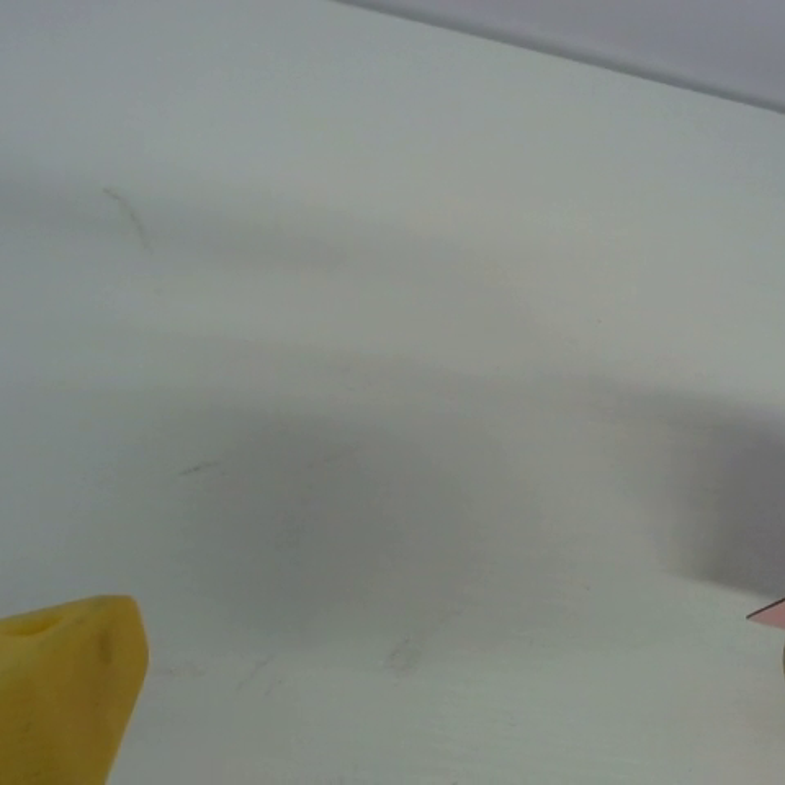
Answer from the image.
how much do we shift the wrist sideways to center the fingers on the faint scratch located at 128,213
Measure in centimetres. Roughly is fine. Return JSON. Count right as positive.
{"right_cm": -15}
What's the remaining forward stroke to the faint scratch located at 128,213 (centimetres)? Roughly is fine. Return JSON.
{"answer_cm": 22}
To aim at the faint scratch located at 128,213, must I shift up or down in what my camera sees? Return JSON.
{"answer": "up"}
